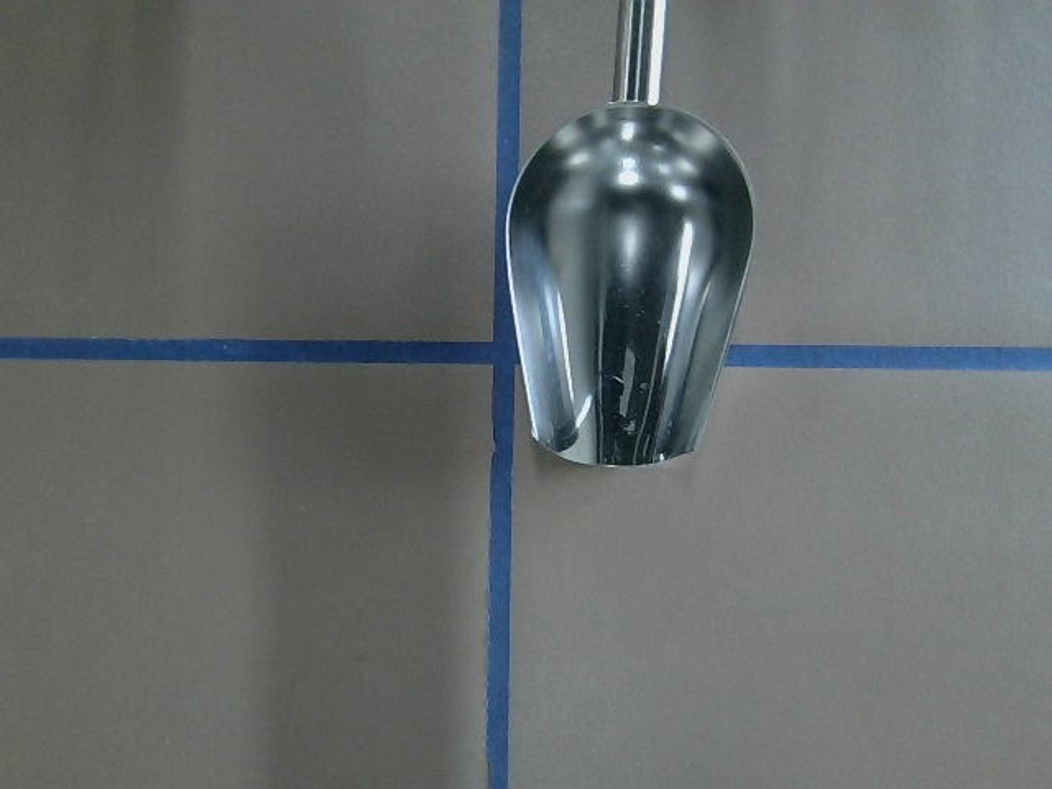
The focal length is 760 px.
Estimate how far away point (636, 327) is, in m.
0.31
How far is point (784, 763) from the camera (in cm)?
33.5
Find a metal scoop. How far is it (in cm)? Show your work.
Location: (630, 212)
Opposite edges: (507, 232), (752, 232)
Size in pixels = 752 - 507 = 245 px
True size ≈ 9.6 cm
Depth = focal length × true size / size in pixels = 760 × 9.6 / 245 = 29.8 cm
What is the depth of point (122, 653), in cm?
34.8
